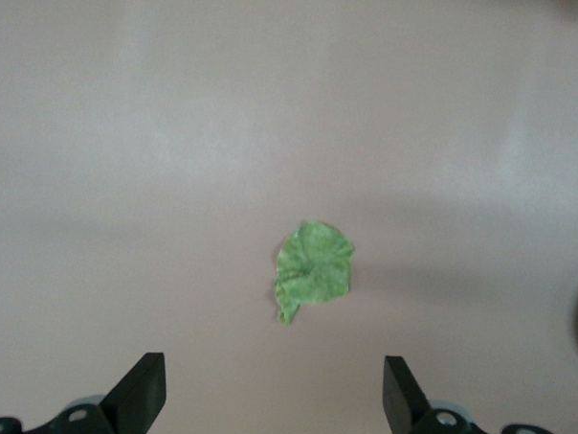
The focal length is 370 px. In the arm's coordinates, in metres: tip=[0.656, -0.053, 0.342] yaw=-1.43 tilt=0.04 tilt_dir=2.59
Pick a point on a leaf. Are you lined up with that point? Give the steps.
Leaf: at (313, 261)
Going straight down, the gripper lands at: (297, 251)
Error right in the picture ≈ 0.021 m
Error up in the picture ≈ -0.014 m
Picture right, in the arm's axes = (cos(yaw), sin(yaw)) = (cos(-1.43), sin(-1.43)) = (0.140, -0.990)
Picture up, in the arm's axes = (-sin(yaw), cos(yaw)) = (0.990, 0.140)
Move = error right · picture right + error up · picture up = 0.021 · (0.140, -0.990) + (-0.014) · (0.990, 0.140) = (-0.011, -0.023) m
Target = tip + move = (0.656, -0.053) + (-0.011, -0.023) = (0.645, -0.076) m
Distance to move = √((-0.011)² + (-0.023)²) = 0.025 m
Lined up (within 0.02 m)? 0.025 ≥ 0.02, so no
